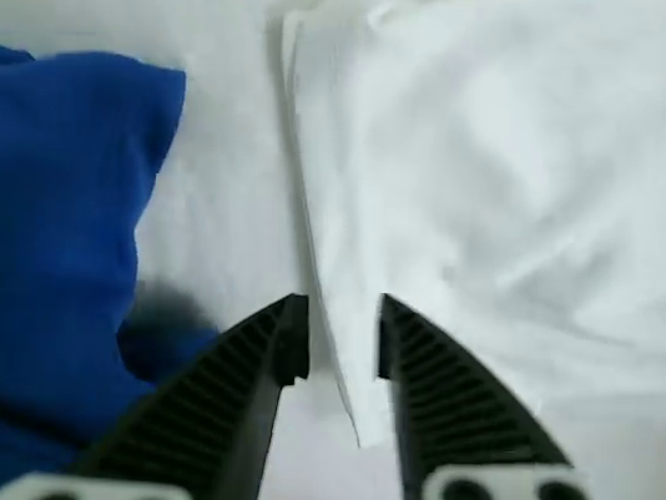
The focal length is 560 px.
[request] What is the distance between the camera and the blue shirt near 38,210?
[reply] 13.4 centimeters
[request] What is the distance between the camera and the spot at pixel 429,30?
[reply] 15.5 centimeters
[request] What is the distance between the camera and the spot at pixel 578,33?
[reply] 15.5 centimeters
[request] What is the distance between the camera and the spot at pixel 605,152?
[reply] 16.8 centimeters
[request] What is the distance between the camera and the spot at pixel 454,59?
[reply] 15.7 centimeters
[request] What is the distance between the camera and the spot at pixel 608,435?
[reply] 21.3 centimeters
